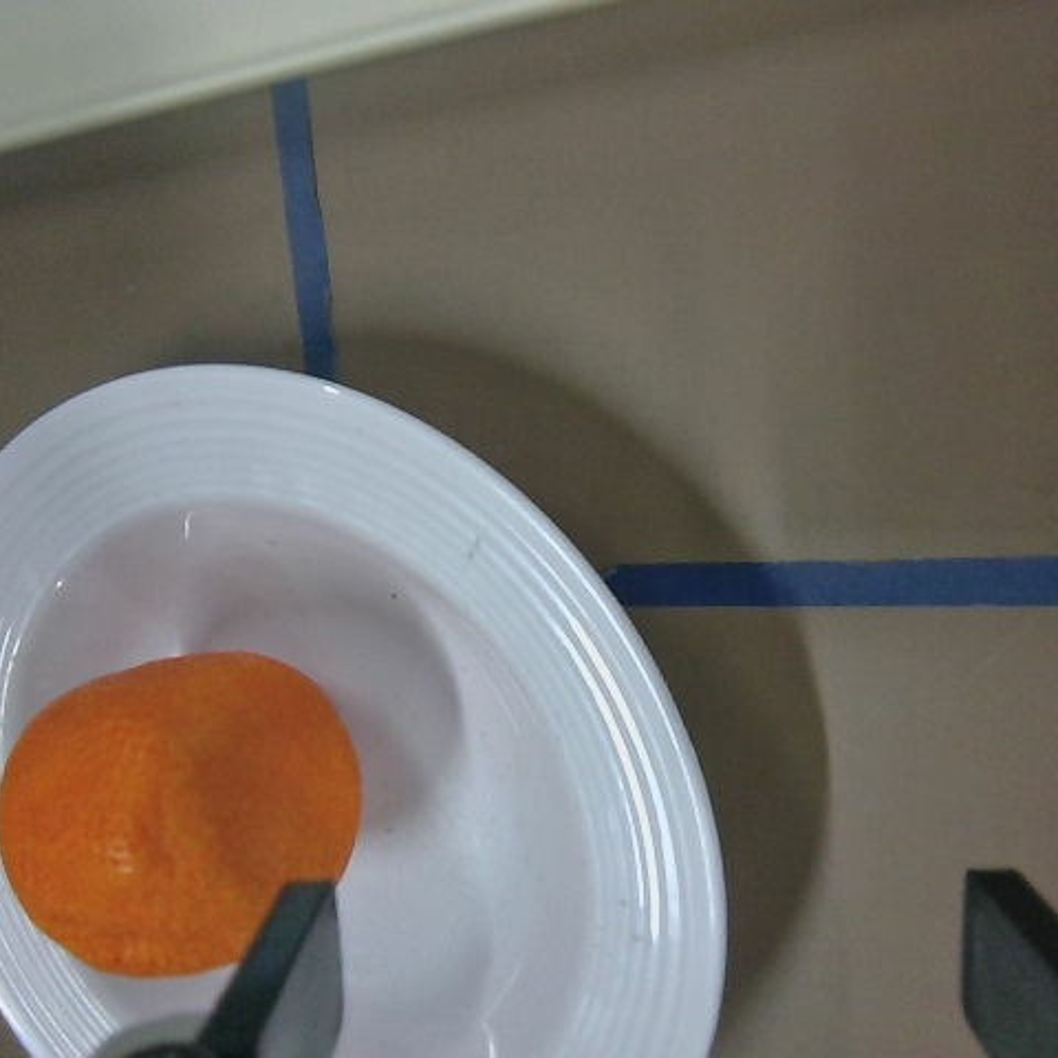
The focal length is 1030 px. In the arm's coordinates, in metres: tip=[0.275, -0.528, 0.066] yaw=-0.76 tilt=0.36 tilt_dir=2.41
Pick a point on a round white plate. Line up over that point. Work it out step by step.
Round white plate: pixel (532, 902)
Going straight down, the gripper lands at: (708, 797)
Offset right in the image ≈ -0.047 m
Offset up in the image ≈ -0.039 m
Image right, in the arm's axes = (cos(yaw), sin(yaw)) = (cos(-0.76), sin(-0.76)) = (0.725, -0.689)
Image up, in the arm's axes = (-sin(yaw), cos(yaw)) = (0.689, 0.725)
Move = offset right × image right + offset up × image up = -0.047 × (0.725, -0.689) + (-0.039) × (0.689, 0.725) = (-0.061, 0.004) m
New position = tip + move = (0.275, -0.528) + (-0.061, 0.004) = (0.214, -0.524) m
Distance to move = √((-0.061)² + 0.004²) = 0.061 m
Lined up to begin with (within 0.02 m)? 0.061 ≥ 0.02, so no
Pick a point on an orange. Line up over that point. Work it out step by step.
Orange: pixel (179, 787)
Going straight down, the gripper lands at: (708, 797)
Offset right in the image ≈ -0.097 m
Offset up in the image ≈ 0.003 m
Image right, in the arm's axes = (cos(yaw), sin(yaw)) = (cos(-0.76), sin(-0.76)) = (0.725, -0.689)
Image up, in the arm's axes = (-sin(yaw), cos(yaw)) = (0.689, 0.725)
Move = offset right × image right + offset up × image up = -0.097 × (0.725, -0.689) + 0.003 × (0.689, 0.725) = (-0.068, 0.069) m
New position = tip + move = (0.275, -0.528) + (-0.068, 0.069) = (0.207, -0.459) m
Distance to move = √((-0.068)² + 0.069²) = 0.097 m
Lined up to begin with (within 0.02 m)? 0.097 ≥ 0.02, so no
